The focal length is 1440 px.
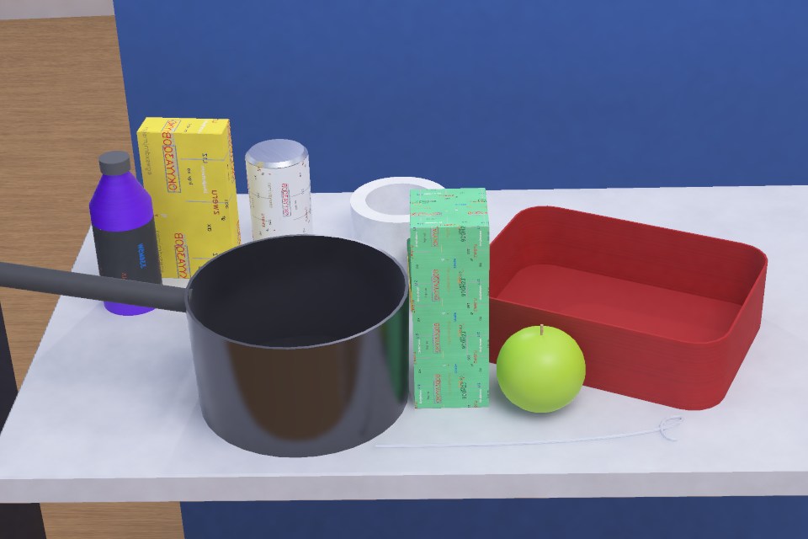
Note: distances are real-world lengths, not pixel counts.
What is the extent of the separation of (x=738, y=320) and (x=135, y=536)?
143.0 cm

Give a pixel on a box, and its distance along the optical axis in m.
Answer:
[450, 297], 1.259 m

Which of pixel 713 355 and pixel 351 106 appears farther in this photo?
pixel 351 106

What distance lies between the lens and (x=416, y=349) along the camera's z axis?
4.220 ft

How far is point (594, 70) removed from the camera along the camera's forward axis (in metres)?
1.858

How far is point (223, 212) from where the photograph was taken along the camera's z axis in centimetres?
148.9

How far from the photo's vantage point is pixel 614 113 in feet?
6.192

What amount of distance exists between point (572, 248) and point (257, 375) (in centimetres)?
43.4

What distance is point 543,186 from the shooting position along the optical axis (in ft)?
6.374

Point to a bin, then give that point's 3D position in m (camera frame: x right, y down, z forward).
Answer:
(632, 296), at (0.233, 0.027, 1.475)

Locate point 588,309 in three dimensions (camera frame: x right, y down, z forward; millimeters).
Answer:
(186, 40, 1455)

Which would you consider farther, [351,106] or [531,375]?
[351,106]

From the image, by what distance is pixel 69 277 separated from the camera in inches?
50.36

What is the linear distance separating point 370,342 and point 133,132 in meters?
0.798

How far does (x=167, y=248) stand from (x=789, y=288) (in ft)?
2.124

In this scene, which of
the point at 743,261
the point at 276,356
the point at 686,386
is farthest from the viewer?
the point at 743,261

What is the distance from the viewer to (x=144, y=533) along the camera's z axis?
2457 mm

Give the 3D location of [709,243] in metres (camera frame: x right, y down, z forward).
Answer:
(0.304, -0.026, 1.438)

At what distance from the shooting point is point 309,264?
1386 millimetres
